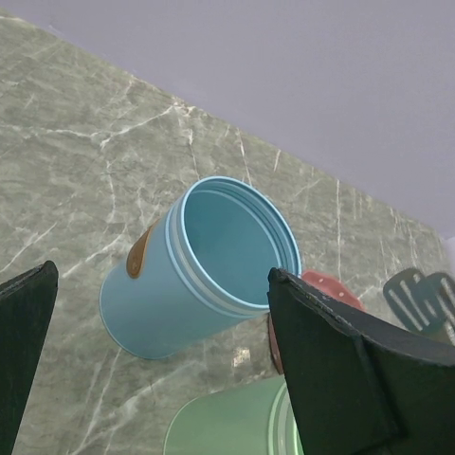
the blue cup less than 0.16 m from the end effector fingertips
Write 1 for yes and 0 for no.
1
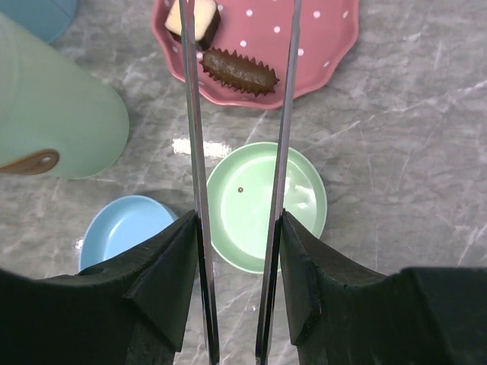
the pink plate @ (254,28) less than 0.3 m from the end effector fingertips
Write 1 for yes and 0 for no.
1
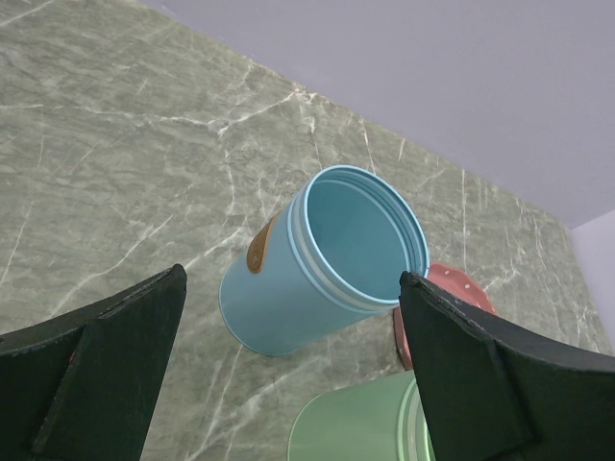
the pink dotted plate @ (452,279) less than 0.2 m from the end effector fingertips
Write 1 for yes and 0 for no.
0
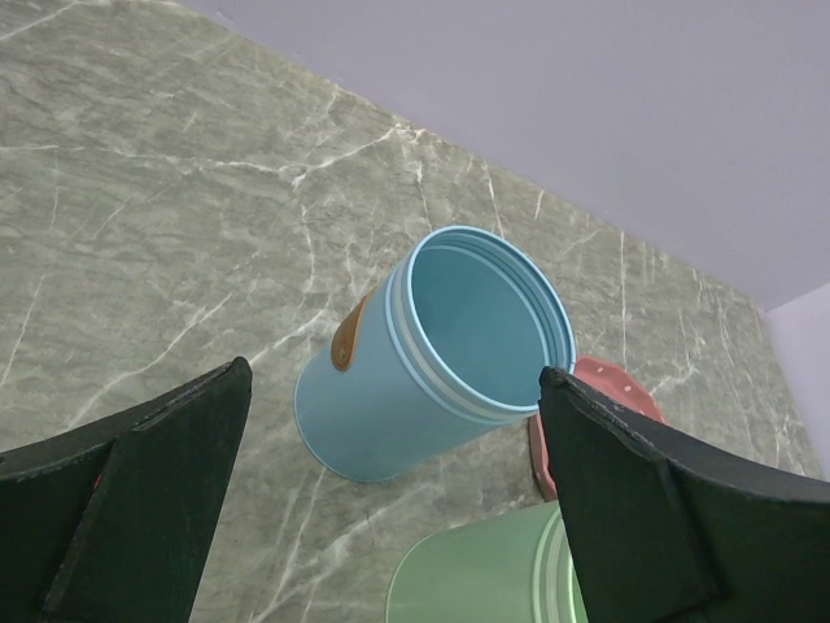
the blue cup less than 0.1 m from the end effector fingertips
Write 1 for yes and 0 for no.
1
